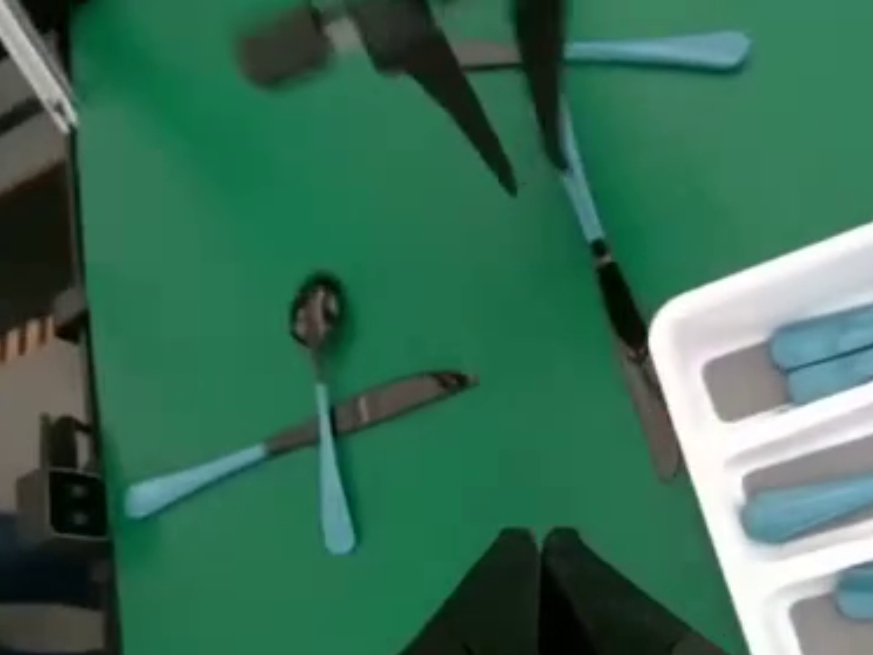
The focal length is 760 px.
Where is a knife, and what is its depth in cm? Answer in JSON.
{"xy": [417, 389], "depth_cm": 41.4}
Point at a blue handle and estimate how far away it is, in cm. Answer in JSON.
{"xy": [157, 492], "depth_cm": 46.2}
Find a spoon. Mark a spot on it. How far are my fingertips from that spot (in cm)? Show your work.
Where the fingertips would meet: at (537, 554), depth ≈ 10.9 cm
Spoon: at (317, 305), depth ≈ 44.6 cm
Forward = object depth - fingertip depth = 44.6 - 10.9 = 33.7 cm
Right of the fingertips ≈ -9.7 cm
Down from the fingertips ≈ -9.0 cm
Distance = sqrt(forward^2 + right^2 + down^2) = sqrt(33.7^2 + (-9.7)^2 + (-9.0)^2) = 36.2 cm
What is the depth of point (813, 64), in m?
0.380
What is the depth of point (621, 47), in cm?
42.0
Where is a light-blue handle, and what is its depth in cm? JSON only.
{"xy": [785, 513], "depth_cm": 32.6}
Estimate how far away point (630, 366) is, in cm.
37.6
